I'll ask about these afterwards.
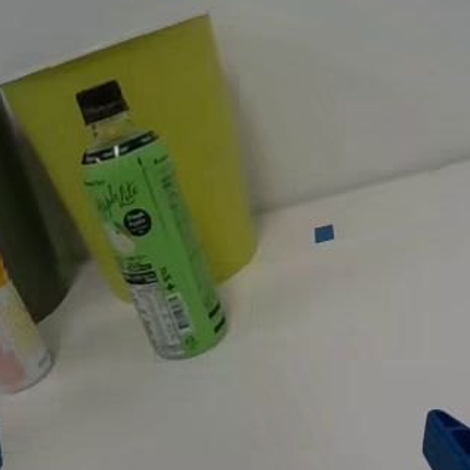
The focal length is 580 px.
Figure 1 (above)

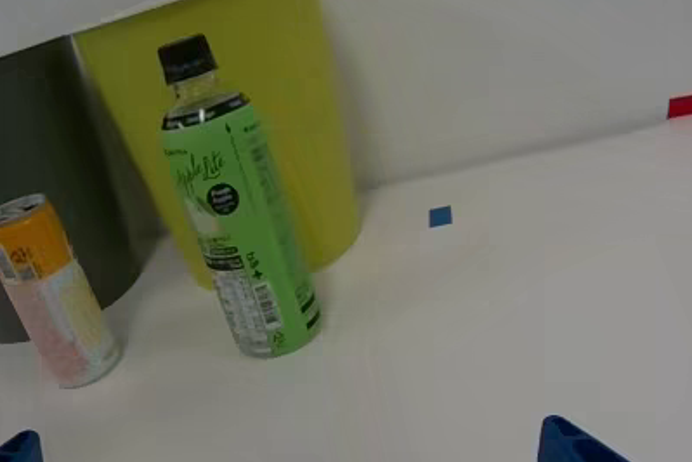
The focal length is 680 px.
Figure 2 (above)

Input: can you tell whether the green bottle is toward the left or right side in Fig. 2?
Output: Left
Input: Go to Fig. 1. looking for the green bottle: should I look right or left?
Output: Left
